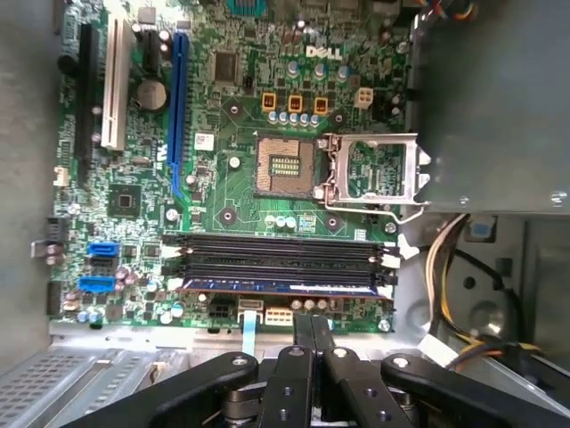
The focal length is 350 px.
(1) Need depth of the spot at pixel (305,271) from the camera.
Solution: 24.9 cm
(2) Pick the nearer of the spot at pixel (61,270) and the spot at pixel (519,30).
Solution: the spot at pixel (519,30)
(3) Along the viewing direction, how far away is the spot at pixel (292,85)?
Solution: 25.0 cm
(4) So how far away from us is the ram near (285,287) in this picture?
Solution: 23.5 cm
